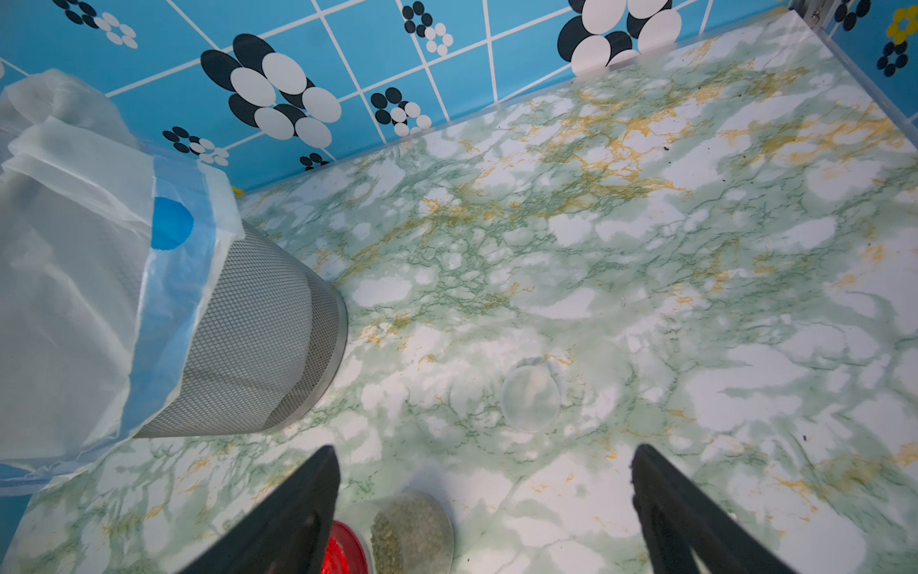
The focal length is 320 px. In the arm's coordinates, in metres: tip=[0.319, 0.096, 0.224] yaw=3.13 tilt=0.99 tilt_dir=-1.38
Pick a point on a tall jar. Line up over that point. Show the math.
Tall jar: pixel (399, 527)
Going straight down, the gripper lands at: (548, 467)
Offset right in the image ≈ -0.097 m
Offset up in the image ≈ -0.036 m
Image right, in the arm's axes = (cos(yaw), sin(yaw)) = (cos(3.13), sin(3.13)) = (-1.000, 0.012)
Image up, in the arm's axes = (-sin(yaw), cos(yaw)) = (-0.012, -1.000)
Move = offset right × image right + offset up × image up = -0.097 × (-1.000, 0.012) + (-0.036) × (-0.012, -1.000) = (0.097, 0.035) m
Target = tip + move = (0.319, 0.096) + (0.097, 0.035) = (0.416, 0.131) m
Distance to move = √(0.097² + 0.035²) = 0.103 m
Lined up to begin with (within 0.02 m)? 0.103 ≥ 0.02, so no
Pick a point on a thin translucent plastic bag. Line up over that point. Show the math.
Thin translucent plastic bag: pixel (122, 224)
Going straight down, the gripper lands at: (548, 467)
Offset right in the image ≈ -0.190 m
Offset up in the image ≈ 0.102 m
Image right, in the arm's axes = (cos(yaw), sin(yaw)) = (cos(3.13), sin(3.13)) = (-1.000, 0.012)
Image up, in the arm's axes = (-sin(yaw), cos(yaw)) = (-0.012, -1.000)
Move = offset right × image right + offset up × image up = -0.190 × (-1.000, 0.012) + 0.102 × (-0.012, -1.000) = (0.189, -0.104) m
Target = tip + move = (0.319, 0.096) + (0.189, -0.104) = (0.508, -0.008) m
Distance to move = √(0.189² + (-0.104)²) = 0.216 m
Lined up to begin with (within 0.02 m)? 0.216 ≥ 0.02, so no
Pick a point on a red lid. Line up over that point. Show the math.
Red lid: pixel (345, 545)
Going straight down, the gripper lands at: (548, 467)
Offset right in the image ≈ -0.101 m
Offset up in the image ≈ -0.037 m
Image right, in the arm's axes = (cos(yaw), sin(yaw)) = (cos(3.13), sin(3.13)) = (-1.000, 0.012)
Image up, in the arm's axes = (-sin(yaw), cos(yaw)) = (-0.012, -1.000)
Move = offset right × image right + offset up × image up = -0.101 × (-1.000, 0.012) + (-0.037) × (-0.012, -1.000) = (0.101, 0.036) m
Target = tip + move = (0.319, 0.096) + (0.101, 0.036) = (0.420, 0.132) m
Distance to move = √(0.101² + 0.036²) = 0.107 m
Lined up to begin with (within 0.02 m)? 0.107 ≥ 0.02, so no
